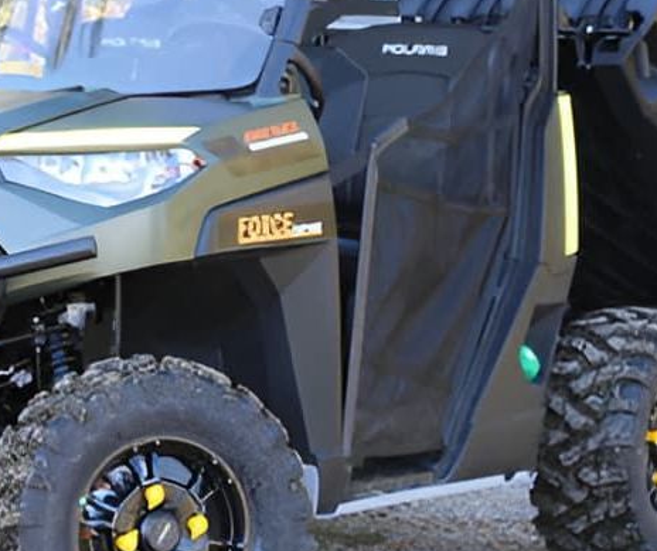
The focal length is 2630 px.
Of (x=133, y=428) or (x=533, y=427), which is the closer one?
(x=133, y=428)

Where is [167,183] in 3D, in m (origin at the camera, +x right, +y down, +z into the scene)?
(-0.39, -0.23, 6.45)

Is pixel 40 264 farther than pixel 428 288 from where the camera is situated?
No

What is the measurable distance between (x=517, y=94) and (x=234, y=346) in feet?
4.30

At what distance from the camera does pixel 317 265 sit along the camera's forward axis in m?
6.89

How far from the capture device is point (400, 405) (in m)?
7.34

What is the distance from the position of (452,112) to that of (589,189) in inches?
53.7

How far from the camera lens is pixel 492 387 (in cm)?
762

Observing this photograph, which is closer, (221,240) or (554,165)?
(221,240)

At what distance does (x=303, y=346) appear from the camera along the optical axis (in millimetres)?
6905

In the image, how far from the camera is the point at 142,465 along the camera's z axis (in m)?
6.52

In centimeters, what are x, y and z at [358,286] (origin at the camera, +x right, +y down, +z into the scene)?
(8, 3, 707)

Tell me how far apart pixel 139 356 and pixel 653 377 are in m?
2.17

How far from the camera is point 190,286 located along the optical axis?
7.01 meters

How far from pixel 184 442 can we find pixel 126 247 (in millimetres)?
518

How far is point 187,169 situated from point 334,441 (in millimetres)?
981

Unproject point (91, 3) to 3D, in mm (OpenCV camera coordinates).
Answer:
(-639, -733, 7055)

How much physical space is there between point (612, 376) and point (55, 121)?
2343 millimetres

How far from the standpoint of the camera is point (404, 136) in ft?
24.0

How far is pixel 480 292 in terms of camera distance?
7.68 m

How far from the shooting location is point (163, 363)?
21.4ft
